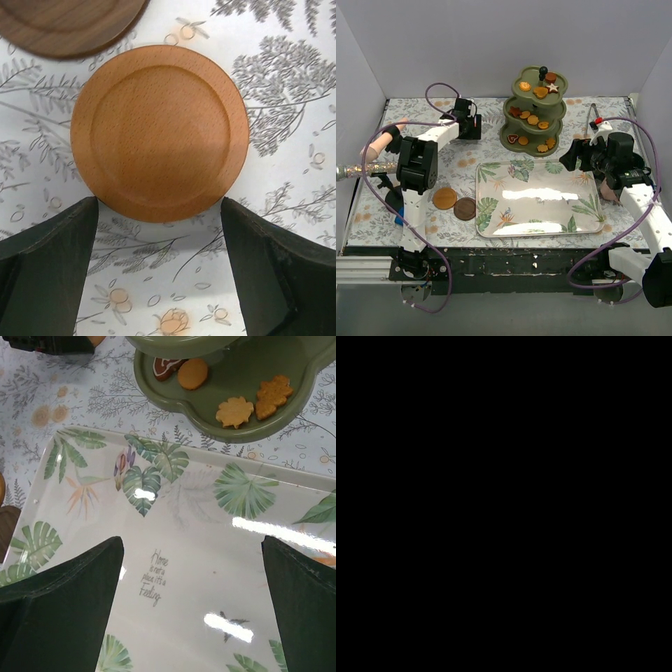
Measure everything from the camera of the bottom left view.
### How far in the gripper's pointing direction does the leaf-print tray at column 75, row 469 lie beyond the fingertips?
Something like 217 millimeters.

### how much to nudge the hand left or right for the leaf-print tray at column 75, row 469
173 millimeters to the left, roughly.

